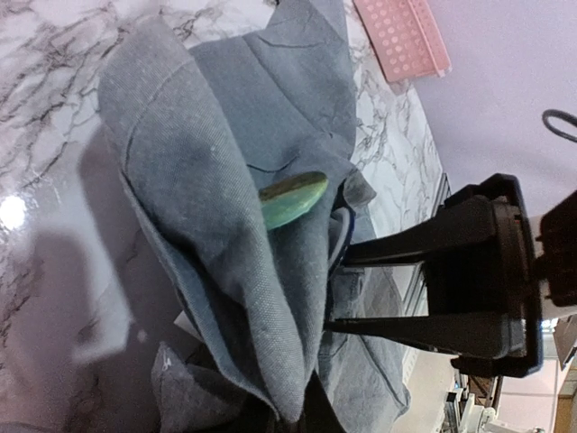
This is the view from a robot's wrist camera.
1. Estimate how far from the lens the spot at (489, 41) is.
17.7 inches
2. How far into the scene is the spot at (297, 85), counting from the camera?
9.8 inches
3. what depth is the spot at (451, 48) at
19.8 inches
4. Relative to the camera, is the spot at (240, 188) nearer than the spot at (468, 84)? Yes or no?
yes
5. What distance separates the spot at (507, 20) from the camera?
16.0 inches
6. i need the depth for the spot at (402, 128)
17.7 inches
7. What distance is there between the spot at (507, 20) and the spot at (451, 48)?
5.4 inches
